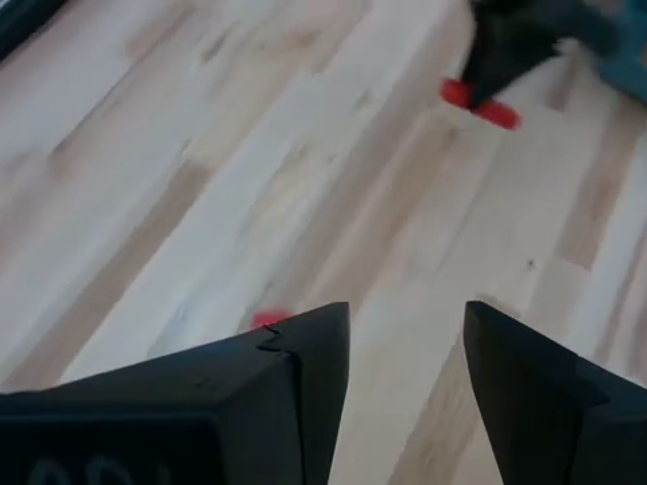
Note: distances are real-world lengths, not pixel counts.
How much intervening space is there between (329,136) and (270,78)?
0.287 feet

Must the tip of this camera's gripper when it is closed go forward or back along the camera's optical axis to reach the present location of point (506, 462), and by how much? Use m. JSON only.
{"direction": "back", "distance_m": 0.029}

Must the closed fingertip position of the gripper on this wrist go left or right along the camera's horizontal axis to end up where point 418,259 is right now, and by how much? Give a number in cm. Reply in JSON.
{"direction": "right", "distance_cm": 6.8}

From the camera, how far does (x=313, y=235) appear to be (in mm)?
405

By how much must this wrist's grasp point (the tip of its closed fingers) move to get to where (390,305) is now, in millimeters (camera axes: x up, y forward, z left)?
(-36, 280, -39)

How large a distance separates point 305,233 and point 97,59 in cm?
26.7

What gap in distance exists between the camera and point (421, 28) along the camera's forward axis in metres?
0.483

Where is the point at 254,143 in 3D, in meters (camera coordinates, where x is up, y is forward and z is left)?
(0.095, 0.429, 0.065)

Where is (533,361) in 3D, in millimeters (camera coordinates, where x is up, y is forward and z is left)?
(-20, 69, -35)

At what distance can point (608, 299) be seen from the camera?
1.308ft

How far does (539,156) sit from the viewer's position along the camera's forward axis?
0.442m

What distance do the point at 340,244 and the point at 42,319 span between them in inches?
9.85

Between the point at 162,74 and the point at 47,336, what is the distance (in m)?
0.260

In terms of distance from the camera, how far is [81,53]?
448 mm

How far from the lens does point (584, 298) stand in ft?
1.305

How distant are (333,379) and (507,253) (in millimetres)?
370

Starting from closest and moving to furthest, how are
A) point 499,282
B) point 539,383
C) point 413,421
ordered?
point 539,383 < point 413,421 < point 499,282

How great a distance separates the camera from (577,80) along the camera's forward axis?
0.476 metres

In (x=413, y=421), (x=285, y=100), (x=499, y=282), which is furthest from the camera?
(x=285, y=100)

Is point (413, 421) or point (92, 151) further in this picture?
point (92, 151)

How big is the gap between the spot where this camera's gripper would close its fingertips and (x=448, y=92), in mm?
306

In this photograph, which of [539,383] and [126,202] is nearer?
[539,383]

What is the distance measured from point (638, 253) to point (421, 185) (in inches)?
9.28

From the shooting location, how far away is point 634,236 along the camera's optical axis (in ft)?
1.380

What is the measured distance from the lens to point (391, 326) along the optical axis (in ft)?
1.255

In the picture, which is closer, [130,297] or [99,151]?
[130,297]

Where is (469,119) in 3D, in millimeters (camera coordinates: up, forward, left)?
(131, 451, -156)
